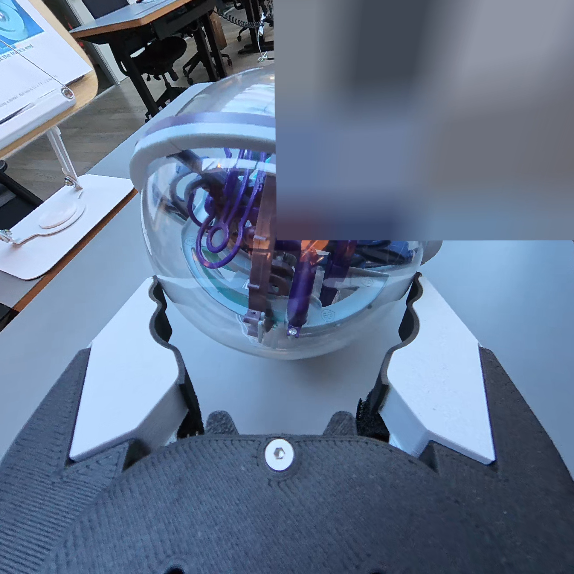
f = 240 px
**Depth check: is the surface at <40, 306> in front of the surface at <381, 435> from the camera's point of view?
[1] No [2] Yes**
[1] No

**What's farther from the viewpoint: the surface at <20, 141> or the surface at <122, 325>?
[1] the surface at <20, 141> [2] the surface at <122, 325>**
[1] the surface at <20, 141>

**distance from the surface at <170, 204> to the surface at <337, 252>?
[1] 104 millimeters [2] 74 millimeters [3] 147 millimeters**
[2] 74 millimeters

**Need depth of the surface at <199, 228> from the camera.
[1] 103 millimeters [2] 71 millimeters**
[1] 103 millimeters

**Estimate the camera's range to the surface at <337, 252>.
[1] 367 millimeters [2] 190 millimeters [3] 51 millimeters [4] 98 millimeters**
[4] 98 millimeters

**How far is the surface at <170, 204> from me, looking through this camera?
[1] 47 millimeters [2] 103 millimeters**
[2] 103 millimeters

